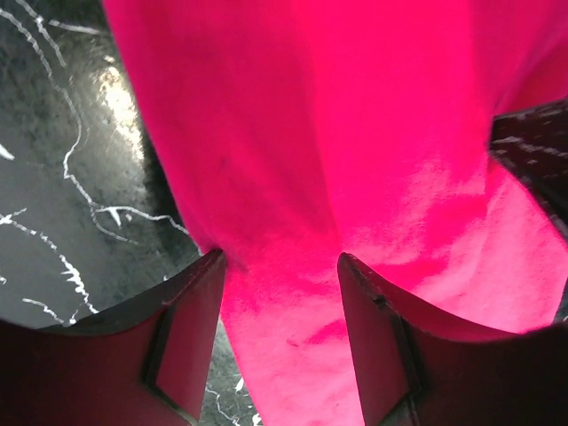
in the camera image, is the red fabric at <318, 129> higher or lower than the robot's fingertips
higher

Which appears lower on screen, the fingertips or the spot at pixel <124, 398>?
the spot at pixel <124, 398>

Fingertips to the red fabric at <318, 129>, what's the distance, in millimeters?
58 mm

